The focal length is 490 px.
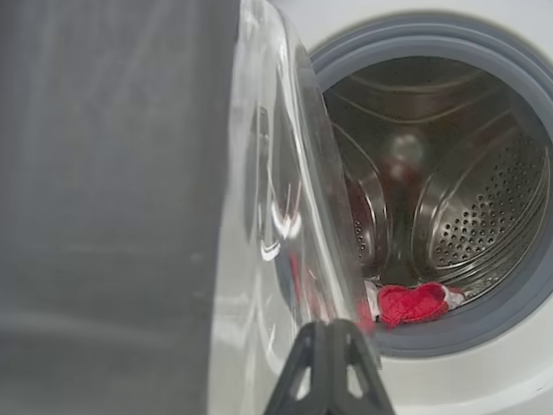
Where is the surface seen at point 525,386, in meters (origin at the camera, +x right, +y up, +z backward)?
(0.275, -0.195, -0.484)

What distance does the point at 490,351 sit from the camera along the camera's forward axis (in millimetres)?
493

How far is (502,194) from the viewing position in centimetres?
77.5

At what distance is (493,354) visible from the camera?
49.3 centimetres

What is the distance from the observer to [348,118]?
821 millimetres

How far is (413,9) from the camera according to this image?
43.0 cm

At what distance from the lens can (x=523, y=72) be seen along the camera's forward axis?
0.418 metres

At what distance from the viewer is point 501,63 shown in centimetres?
41.9

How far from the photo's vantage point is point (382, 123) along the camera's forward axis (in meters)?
0.815

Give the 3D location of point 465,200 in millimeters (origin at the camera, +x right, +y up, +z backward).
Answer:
(317, 12, -793)

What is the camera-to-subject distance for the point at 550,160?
17.27 inches
